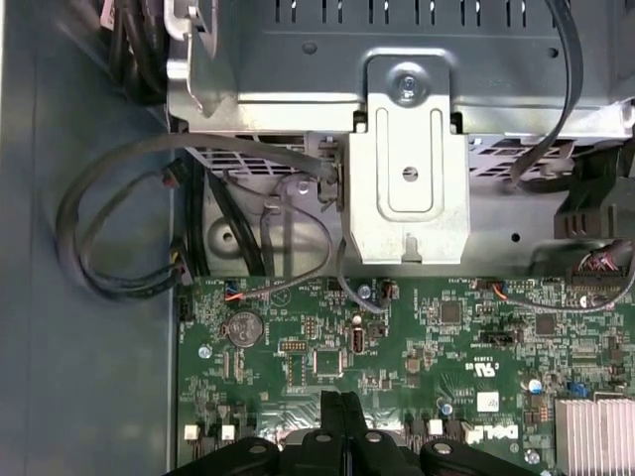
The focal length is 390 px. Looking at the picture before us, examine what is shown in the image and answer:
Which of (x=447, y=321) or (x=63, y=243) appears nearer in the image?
(x=63, y=243)

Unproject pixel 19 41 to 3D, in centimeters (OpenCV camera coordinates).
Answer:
(-8.0, -5.4, 10.5)

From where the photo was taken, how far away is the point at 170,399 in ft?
0.735

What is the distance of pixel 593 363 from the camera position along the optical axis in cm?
23.6

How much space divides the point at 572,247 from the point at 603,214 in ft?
0.333

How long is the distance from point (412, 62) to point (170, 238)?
0.158 metres

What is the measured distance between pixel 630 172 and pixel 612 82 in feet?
0.123

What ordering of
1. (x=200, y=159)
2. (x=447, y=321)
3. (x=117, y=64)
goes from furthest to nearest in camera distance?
1. (x=447, y=321)
2. (x=200, y=159)
3. (x=117, y=64)

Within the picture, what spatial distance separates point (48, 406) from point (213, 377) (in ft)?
0.384

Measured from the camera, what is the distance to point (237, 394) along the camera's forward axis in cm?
23.1

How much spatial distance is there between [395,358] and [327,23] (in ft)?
0.593

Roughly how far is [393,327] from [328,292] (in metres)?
0.044

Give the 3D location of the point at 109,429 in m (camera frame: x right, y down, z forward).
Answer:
(-0.085, 0.076, 0.158)

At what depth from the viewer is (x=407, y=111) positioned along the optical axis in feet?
0.516

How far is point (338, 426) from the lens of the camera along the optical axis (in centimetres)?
12.1

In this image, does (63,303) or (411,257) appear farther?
(411,257)

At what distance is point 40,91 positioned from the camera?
0.113 m

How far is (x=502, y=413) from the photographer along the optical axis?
23.4 centimetres

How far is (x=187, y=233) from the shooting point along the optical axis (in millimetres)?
244

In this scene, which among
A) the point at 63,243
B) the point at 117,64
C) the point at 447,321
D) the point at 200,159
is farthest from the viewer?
the point at 447,321

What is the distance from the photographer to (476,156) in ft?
0.639

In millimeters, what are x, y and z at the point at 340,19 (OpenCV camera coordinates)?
(9, -91, 159)

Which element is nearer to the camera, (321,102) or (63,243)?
(63,243)
